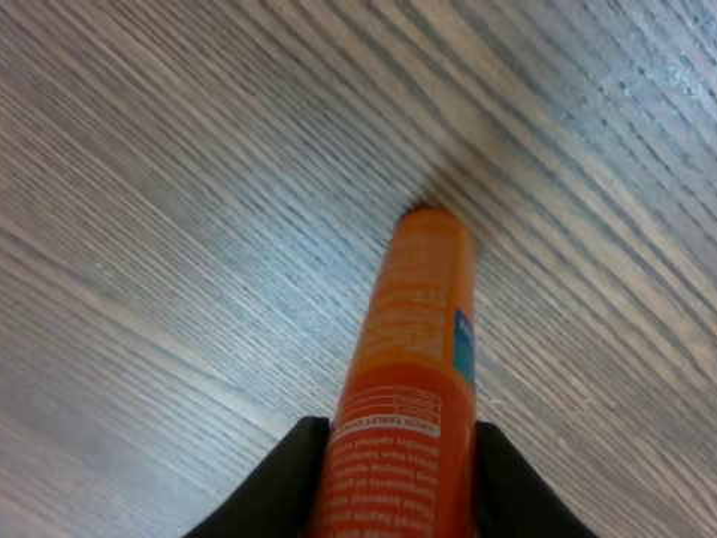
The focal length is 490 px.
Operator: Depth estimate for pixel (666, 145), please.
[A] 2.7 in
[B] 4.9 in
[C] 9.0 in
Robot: B
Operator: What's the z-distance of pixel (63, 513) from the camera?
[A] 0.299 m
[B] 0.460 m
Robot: A
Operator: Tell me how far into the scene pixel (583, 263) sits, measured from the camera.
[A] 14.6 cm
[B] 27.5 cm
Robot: A
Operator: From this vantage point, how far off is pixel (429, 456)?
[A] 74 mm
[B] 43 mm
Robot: A
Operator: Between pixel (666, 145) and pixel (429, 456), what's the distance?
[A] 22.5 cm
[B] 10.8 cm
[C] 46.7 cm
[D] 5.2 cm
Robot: B
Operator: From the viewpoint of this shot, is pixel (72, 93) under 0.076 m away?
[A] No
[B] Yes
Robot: A
